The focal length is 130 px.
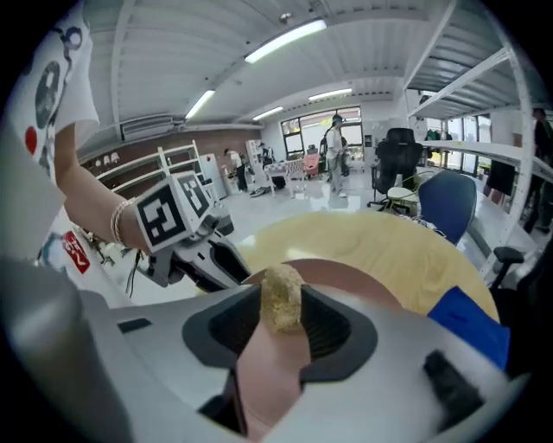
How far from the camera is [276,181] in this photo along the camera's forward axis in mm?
3706

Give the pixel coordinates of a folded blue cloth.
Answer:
(471, 329)

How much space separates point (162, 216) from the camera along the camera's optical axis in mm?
105

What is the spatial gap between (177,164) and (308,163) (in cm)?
417.6

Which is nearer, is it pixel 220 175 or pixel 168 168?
pixel 168 168

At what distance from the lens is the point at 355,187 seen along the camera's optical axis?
2.876 metres

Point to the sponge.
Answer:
(281, 291)

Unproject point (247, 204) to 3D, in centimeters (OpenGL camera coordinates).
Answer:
(-76.6, 42.0, -316.0)

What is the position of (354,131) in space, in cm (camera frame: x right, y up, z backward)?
(273.1, 324.9, -374.0)

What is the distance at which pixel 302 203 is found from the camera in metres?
2.574

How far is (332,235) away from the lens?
0.308 meters

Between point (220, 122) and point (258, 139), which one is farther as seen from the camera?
point (258, 139)

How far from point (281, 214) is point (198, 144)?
410.9cm

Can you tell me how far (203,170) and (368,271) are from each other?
15.012ft

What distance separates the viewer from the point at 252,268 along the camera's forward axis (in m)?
0.265

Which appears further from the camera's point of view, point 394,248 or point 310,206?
point 310,206

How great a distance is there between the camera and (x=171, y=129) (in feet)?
9.215

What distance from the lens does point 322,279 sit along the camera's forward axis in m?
0.168

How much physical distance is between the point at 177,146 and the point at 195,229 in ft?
16.784
